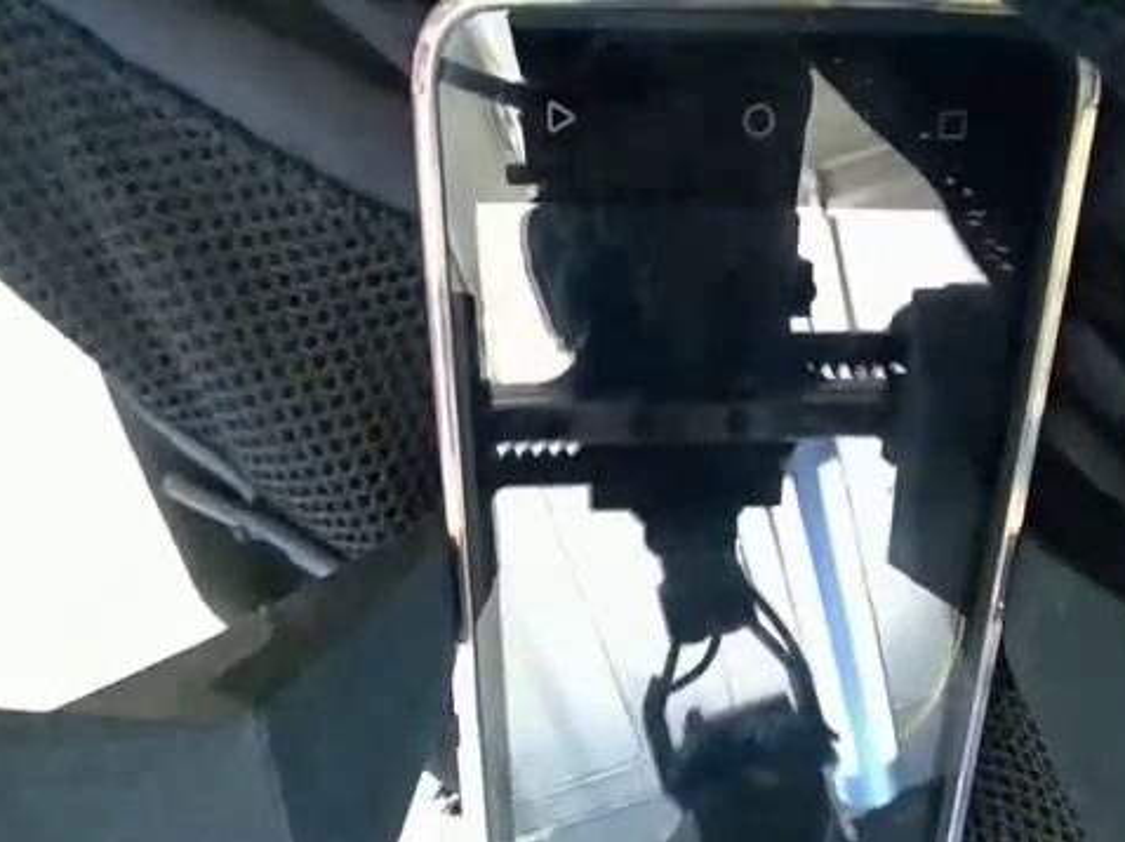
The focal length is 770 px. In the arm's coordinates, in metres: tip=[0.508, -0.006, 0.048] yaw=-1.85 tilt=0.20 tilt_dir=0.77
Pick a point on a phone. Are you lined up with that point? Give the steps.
Phone: pixel (735, 424)
Where the gripper would land: (735, 555)
Offset right in the picture: about 0.000 m
Offset up in the picture: about 0.023 m
Picture right, in the arm's axes = (cos(yaw), sin(yaw)) = (cos(-1.85), sin(-1.85)) = (-0.276, -0.961)
Picture up, in the arm's axes = (-sin(yaw), cos(yaw)) = (0.961, -0.276)
Move = offset right * picture right + offset up * picture up = 0.000 * (-0.276, -0.961) + 0.023 * (0.961, -0.276) = (0.022, -0.006) m
New position = tip + move = (0.508, -0.006) + (0.022, -0.006) = (0.530, -0.012) m
Length of the move = sqrt(0.022^2 + (-0.006)^2) = 0.023 m
Lined up (within 0.02 m)? 0.023 >= 0.02, so no
